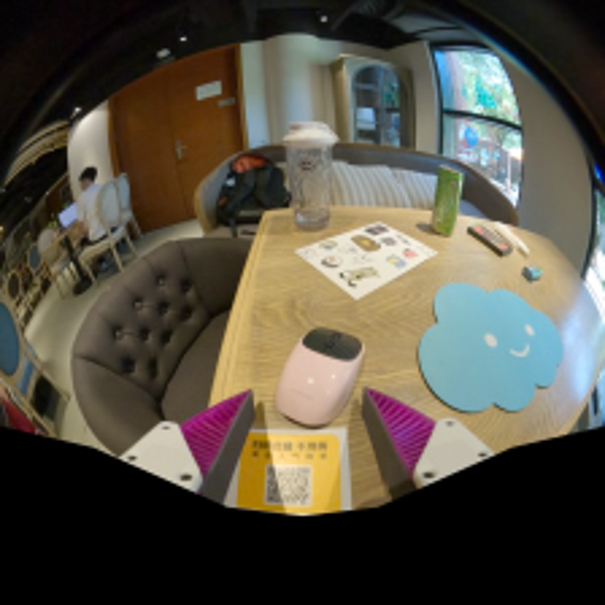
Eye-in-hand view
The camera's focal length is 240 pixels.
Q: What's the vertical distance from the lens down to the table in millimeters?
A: The camera is at 202 mm.
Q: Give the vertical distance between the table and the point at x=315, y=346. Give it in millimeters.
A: Its height is 28 mm.
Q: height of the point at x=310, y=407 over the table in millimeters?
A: Its height is 20 mm.
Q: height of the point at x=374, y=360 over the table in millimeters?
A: It's 0 mm up.
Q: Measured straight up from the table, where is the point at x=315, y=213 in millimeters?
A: It's 40 mm up.
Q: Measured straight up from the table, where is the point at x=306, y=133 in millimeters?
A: Its height is 197 mm.
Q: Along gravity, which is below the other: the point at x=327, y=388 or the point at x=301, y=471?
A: It's the point at x=301, y=471.
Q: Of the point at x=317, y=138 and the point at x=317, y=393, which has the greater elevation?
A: It's the point at x=317, y=138.
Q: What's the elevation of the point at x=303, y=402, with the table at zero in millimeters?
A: It's 21 mm up.
